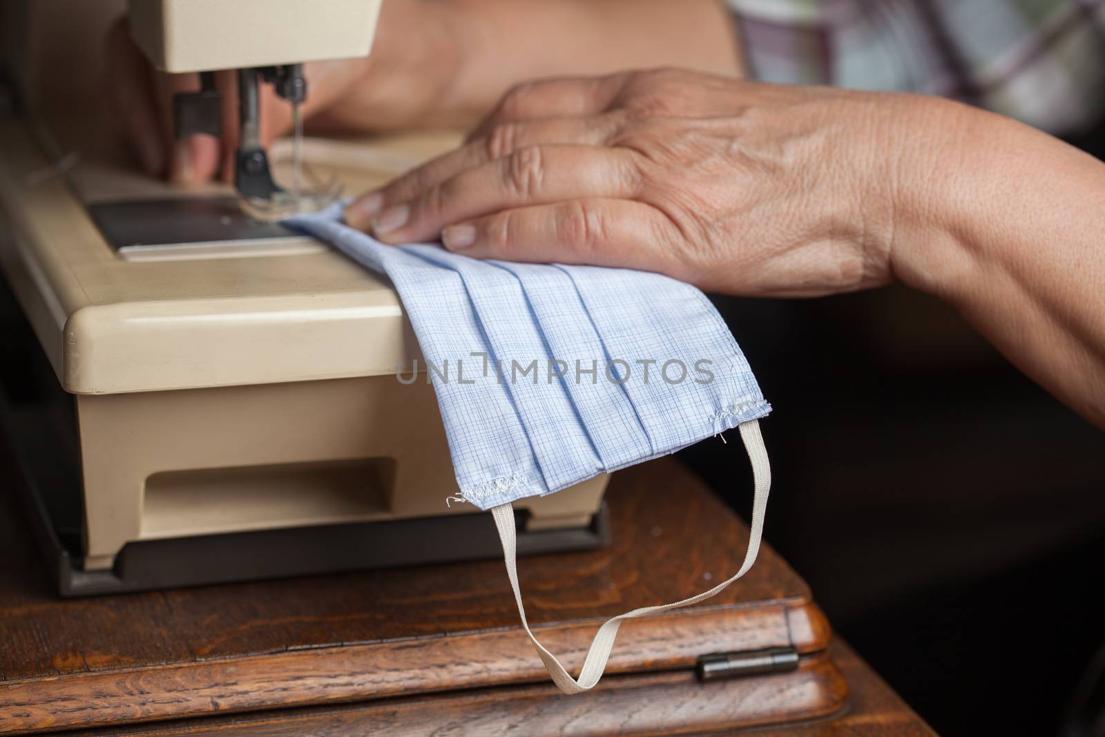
Query: I'd like the distance from the camera to pixel <705, 563>. In cm, please.
Result: About 56.6 cm
Query: Please report the distance between the lens and the white elastic ear loop at <612, 624>. In cm, please.
Result: About 46.2 cm
Query: Say which is more distant from the camera: pixel <66, 338> or pixel <699, 137>.
Result: Pixel <699, 137>
Query: What's the depth to the metal latch on case at <746, 663>? In cm, please.
Result: About 52.8 cm
Query: Is pixel <489, 632> out past 28 cm from the camera?
Result: Yes
